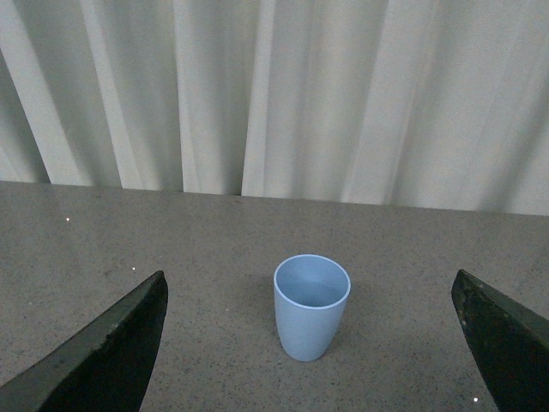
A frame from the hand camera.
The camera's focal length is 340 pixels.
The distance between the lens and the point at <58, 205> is 26.3 in.
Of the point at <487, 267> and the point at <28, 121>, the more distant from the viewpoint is the point at <28, 121>.
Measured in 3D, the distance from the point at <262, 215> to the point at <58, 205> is 15.8 in.
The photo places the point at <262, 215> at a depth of 25.8 in.
